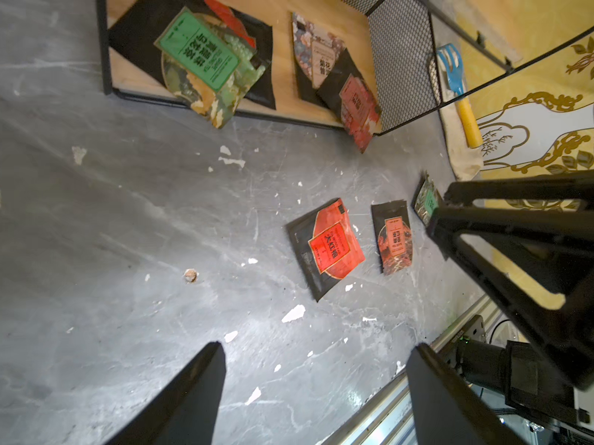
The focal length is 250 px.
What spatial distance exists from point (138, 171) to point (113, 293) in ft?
0.26

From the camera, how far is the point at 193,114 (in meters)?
0.21

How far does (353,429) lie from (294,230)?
0.719 feet

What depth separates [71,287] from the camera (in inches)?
6.42

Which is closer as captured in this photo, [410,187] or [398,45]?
[398,45]

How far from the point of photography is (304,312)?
25.6cm

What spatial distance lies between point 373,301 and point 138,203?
0.887 ft

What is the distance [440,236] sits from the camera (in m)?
0.13

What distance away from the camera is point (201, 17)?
0.19m

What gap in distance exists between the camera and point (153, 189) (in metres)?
0.19

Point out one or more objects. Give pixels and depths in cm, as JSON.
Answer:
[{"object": "shelf", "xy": [398, 58], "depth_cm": 30.0}, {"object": "table", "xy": [109, 231], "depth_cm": 17.5}, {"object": "red tea bag", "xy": [331, 249], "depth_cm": 27.7}]

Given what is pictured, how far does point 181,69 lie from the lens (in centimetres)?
18.4

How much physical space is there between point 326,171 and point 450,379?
237 millimetres

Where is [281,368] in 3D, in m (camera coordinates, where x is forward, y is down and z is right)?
(0.237, 0.128, -0.013)

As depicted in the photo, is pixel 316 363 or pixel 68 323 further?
pixel 316 363

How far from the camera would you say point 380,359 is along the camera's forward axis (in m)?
0.31

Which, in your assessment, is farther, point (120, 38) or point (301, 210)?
point (301, 210)

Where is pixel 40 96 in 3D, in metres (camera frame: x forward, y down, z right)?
(0.161, -0.073, -0.157)
